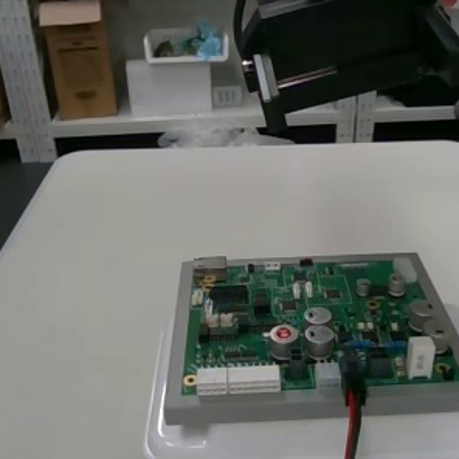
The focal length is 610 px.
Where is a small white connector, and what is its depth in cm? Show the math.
Position in the image: (421, 354)
Endpoints: (421, 337), (421, 377)
Size in pixels = 377 - 337 = 40 px
Actual size ≈ 2.5 cm
Depth = focal length * actual size / size in pixels = 610 * 2.5 / 40 = 38.1 cm
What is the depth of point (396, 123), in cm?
279.9
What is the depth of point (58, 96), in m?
2.525
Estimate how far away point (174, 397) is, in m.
0.369
